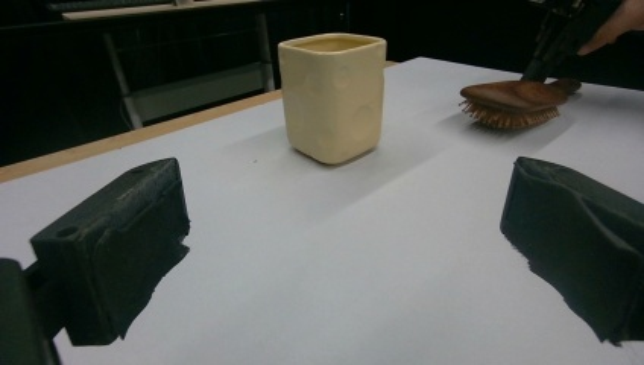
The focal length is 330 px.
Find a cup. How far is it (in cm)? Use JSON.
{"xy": [331, 63], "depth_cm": 27.1}
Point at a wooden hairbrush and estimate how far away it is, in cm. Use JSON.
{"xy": [506, 104], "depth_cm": 35.4}
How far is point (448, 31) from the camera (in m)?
1.05
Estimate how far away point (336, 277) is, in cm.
21.5
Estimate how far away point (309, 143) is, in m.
0.33
